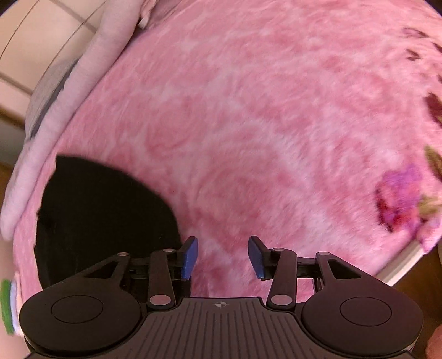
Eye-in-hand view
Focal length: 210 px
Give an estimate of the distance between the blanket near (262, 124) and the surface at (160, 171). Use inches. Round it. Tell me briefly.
Around 6 in, point to point.

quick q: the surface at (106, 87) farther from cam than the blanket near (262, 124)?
yes

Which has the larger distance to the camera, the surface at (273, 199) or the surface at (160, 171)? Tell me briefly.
the surface at (160, 171)

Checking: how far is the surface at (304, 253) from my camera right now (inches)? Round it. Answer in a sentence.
It's 6 in away.

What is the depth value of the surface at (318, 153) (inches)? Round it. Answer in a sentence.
I'd estimate 7 in.

